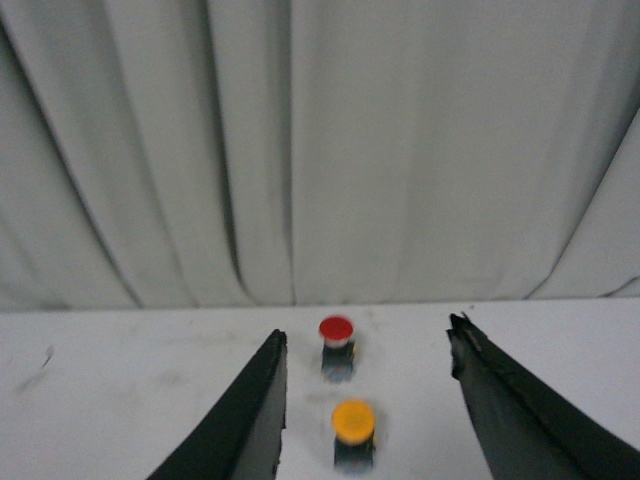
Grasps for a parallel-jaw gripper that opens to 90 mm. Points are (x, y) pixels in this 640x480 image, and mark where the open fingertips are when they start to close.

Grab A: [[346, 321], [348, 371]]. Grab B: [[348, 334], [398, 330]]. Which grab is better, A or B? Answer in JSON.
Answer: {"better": "A", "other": "finger_hits_object"}

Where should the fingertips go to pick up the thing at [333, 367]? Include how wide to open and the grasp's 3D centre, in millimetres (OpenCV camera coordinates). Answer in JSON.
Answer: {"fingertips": [[310, 346], [363, 344]], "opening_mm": 59, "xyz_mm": [18, 113, 450]}

